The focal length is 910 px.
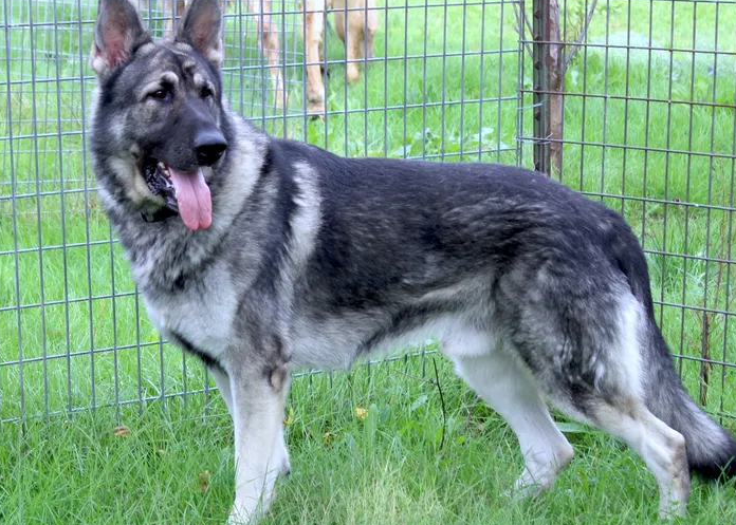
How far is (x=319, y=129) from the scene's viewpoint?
6931mm

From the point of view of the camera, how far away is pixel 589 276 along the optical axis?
3097 mm

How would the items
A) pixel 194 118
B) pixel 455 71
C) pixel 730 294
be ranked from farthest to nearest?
pixel 455 71 > pixel 730 294 > pixel 194 118

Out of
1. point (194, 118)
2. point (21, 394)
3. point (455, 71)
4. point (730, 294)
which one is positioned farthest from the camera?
point (455, 71)

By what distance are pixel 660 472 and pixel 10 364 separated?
2.75 metres

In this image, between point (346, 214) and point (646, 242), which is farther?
point (646, 242)

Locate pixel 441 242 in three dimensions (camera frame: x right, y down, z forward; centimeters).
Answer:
(26, -7, 324)

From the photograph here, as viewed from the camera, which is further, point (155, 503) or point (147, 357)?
point (147, 357)

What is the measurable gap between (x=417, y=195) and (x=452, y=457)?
3.46 feet

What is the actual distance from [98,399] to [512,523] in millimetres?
1955

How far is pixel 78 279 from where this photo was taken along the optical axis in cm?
512

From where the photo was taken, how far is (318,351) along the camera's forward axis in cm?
333

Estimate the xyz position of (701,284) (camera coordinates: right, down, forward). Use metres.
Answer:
(1.90, 0.13, 5.17)

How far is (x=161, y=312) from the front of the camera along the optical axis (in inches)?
125

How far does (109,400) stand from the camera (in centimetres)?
405

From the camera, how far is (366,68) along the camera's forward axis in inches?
177

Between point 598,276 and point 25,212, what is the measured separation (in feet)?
12.8

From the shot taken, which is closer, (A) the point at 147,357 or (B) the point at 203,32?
(B) the point at 203,32

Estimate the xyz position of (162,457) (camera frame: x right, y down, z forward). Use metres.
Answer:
(-0.80, 0.76, 3.56)

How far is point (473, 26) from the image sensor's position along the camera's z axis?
11439 millimetres

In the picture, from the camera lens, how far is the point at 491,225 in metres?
3.18

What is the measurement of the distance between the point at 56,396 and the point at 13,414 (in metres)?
0.19

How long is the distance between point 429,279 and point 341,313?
0.35 m
